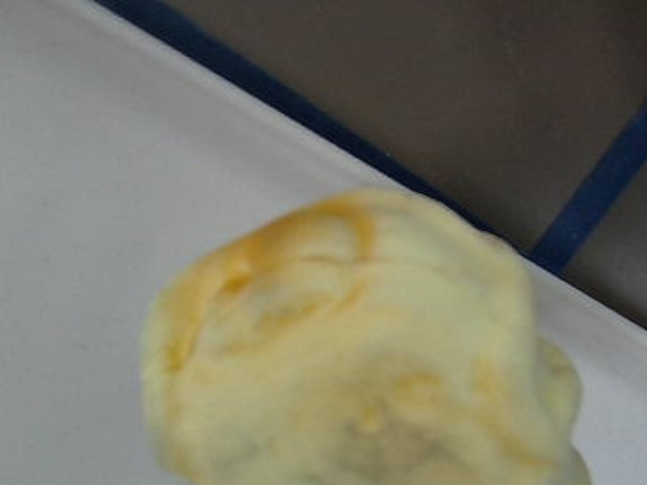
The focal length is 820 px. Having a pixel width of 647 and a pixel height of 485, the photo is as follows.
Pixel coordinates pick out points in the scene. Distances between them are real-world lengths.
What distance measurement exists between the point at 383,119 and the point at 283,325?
0.218 feet

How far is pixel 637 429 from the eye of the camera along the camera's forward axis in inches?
8.30

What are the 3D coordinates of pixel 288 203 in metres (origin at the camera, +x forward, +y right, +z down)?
(0.186, -0.008, -0.009)

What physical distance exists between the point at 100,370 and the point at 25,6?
80 mm

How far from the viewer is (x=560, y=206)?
0.639 ft

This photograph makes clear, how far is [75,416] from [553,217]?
12.3cm

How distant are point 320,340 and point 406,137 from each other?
0.068 m

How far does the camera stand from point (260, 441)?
134 millimetres

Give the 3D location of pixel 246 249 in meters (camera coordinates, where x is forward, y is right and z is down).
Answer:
(0.147, -0.014, 0.001)

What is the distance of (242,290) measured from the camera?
14.1 centimetres

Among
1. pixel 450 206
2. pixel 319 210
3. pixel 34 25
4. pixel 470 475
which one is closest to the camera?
pixel 470 475

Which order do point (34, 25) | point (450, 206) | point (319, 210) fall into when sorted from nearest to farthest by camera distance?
1. point (319, 210)
2. point (34, 25)
3. point (450, 206)

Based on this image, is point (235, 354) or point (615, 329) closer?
point (235, 354)

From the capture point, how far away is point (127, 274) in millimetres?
188

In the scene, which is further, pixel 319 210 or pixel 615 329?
pixel 615 329

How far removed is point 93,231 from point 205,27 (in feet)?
0.164

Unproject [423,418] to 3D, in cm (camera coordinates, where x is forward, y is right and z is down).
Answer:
(13.1, 1.6, 2.9)

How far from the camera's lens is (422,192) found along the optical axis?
0.625ft

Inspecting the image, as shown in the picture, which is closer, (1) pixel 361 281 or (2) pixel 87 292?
(1) pixel 361 281

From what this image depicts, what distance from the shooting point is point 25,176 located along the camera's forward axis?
0.591 feet

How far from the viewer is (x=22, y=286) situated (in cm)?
18.7

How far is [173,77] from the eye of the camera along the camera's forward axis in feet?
0.576

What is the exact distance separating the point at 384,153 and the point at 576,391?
68 millimetres
